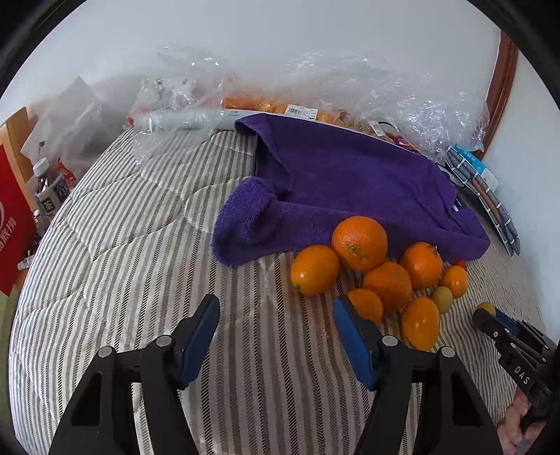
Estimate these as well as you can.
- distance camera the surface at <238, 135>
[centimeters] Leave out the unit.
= 29.5
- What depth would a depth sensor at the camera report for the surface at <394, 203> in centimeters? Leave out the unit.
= 23.8
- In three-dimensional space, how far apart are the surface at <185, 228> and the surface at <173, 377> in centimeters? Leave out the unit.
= 13.4
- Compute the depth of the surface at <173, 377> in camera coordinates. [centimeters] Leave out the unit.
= 5.8
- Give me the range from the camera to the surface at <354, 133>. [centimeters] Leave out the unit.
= 29.4
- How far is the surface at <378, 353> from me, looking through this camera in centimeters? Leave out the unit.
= 6.8
